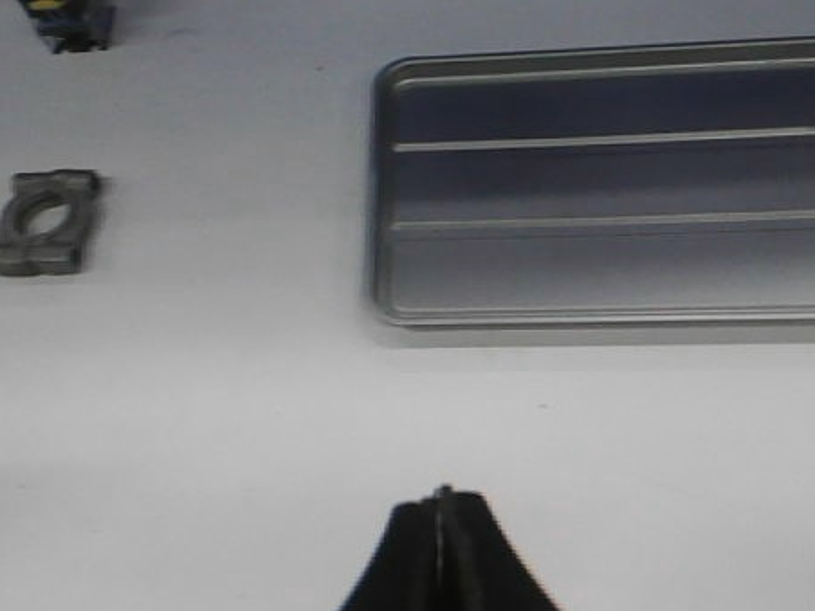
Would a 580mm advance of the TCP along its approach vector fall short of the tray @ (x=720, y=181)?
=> No
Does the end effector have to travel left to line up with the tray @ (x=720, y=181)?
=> No
